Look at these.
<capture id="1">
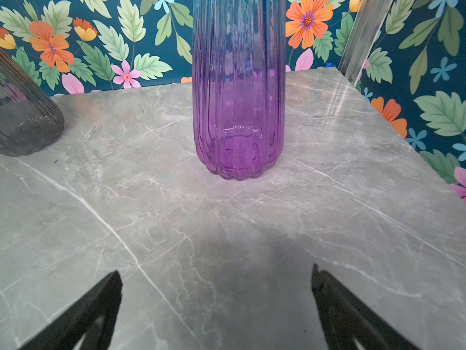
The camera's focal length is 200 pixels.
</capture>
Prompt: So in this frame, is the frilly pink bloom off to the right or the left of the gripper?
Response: left

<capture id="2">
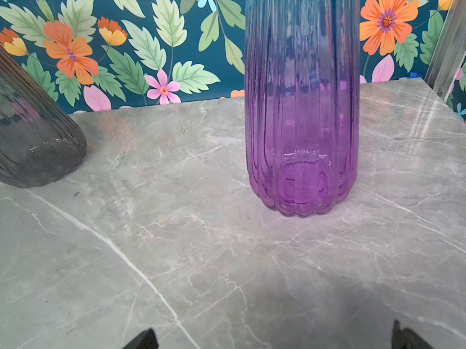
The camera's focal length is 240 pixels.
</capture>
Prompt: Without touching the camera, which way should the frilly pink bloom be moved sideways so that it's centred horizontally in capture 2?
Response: right

